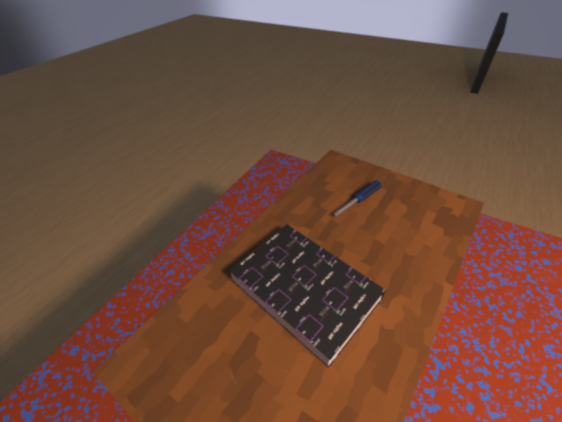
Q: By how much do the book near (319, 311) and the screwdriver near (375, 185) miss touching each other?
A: 0.09 meters
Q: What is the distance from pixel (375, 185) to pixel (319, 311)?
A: 0.33 meters
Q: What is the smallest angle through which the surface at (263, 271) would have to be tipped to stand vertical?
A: 90°
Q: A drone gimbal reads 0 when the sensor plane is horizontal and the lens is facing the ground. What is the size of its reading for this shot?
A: 46°
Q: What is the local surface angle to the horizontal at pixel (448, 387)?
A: 0°
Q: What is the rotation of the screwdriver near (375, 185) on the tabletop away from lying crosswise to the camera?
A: 41°
